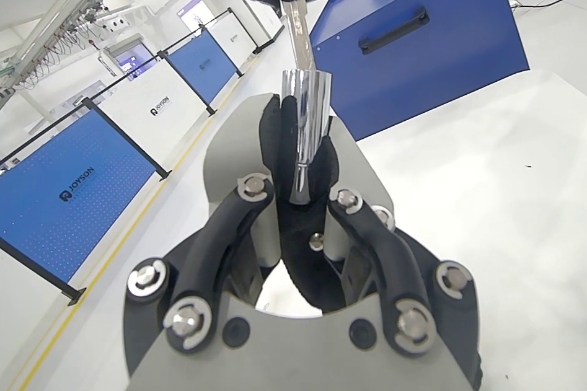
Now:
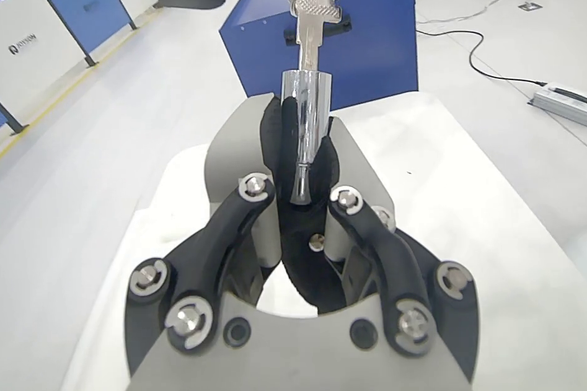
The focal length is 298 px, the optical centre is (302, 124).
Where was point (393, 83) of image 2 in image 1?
[497, 67]
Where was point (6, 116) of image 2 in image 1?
[155, 165]
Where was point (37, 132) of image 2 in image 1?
[178, 176]
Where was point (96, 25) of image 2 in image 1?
[211, 79]
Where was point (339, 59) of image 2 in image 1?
[422, 55]
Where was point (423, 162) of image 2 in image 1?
[546, 150]
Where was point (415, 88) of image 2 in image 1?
[525, 67]
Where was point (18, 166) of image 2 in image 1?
[167, 205]
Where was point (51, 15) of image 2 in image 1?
[177, 79]
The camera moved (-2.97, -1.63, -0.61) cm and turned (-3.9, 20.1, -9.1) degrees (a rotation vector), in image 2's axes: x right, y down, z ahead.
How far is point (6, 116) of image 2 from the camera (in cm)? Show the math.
In image 1: (155, 165)
Lens distortion: too large to triangulate
Depth by eye ≈ 263.4 cm
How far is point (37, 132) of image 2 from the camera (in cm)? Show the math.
In image 1: (178, 176)
Lens distortion: too large to triangulate
Depth by eye ≈ 258.0 cm
